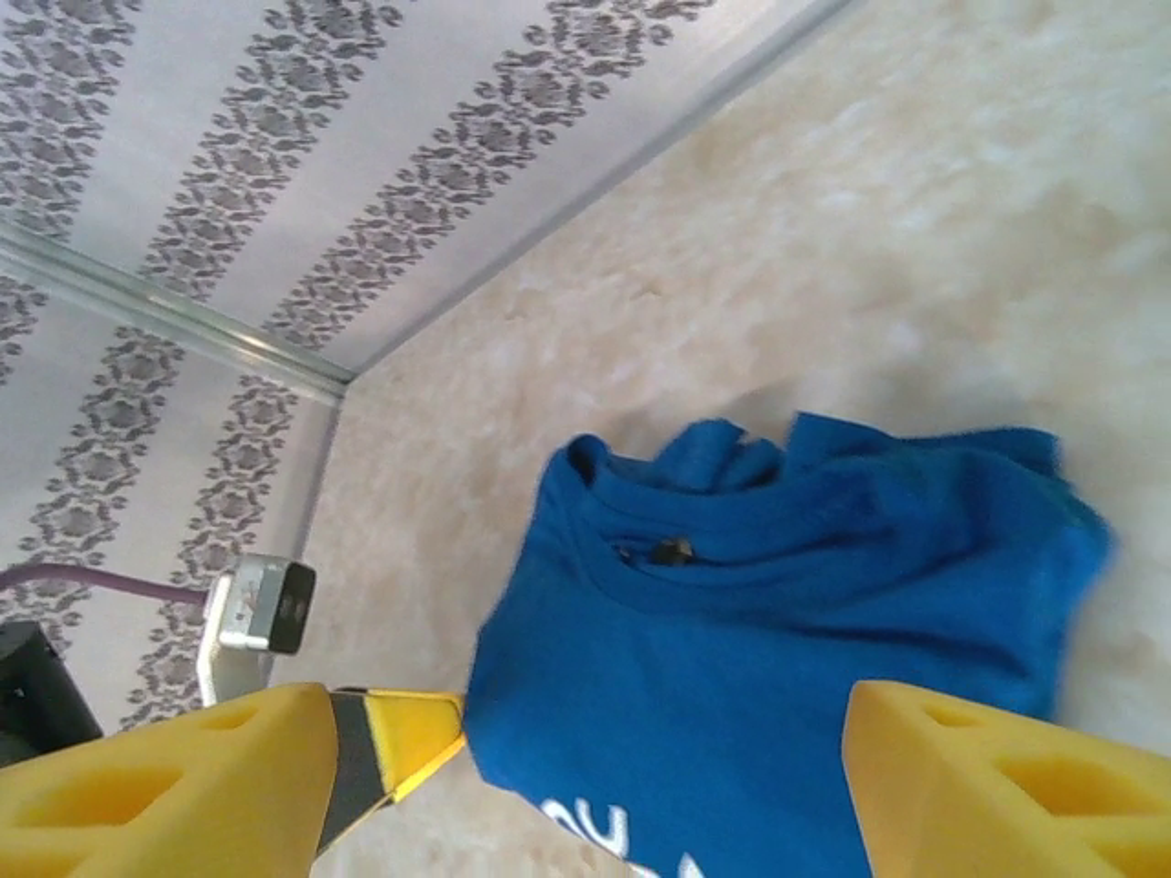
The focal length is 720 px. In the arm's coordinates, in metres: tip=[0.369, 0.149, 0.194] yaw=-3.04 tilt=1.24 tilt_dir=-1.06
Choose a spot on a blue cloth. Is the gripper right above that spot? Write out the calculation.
Blue cloth: pixel (661, 685)
Where the gripper would land: (1098, 822)
Gap right in the image: about -0.113 m
Gap up in the image: about 0.054 m
Image right, in the arm's axes = (cos(yaw), sin(yaw)) = (cos(-3.04), sin(-3.04)) = (-0.995, -0.101)
Image up, in the arm's axes = (-sin(yaw), cos(yaw)) = (0.101, -0.995)
Move = gap right * image right + gap up * image up = -0.113 * (-0.995, -0.101) + 0.054 * (0.101, -0.995) = (0.118, -0.042) m
New position = tip + move = (0.369, 0.149) + (0.118, -0.042) = (0.487, 0.107) m
Distance to move = sqrt(0.118^2 + (-0.042)^2) = 0.125 m
Lined up (within 0.02 m)? 0.125 >= 0.02, so no
